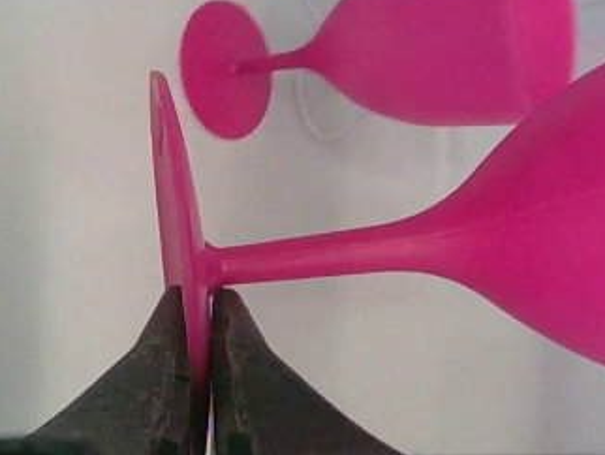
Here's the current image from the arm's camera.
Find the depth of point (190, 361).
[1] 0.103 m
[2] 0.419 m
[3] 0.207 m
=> 1
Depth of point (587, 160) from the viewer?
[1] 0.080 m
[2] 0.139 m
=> 2
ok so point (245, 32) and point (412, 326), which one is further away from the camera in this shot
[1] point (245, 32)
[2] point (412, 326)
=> 2
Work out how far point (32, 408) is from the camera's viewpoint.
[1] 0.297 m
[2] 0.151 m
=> 1
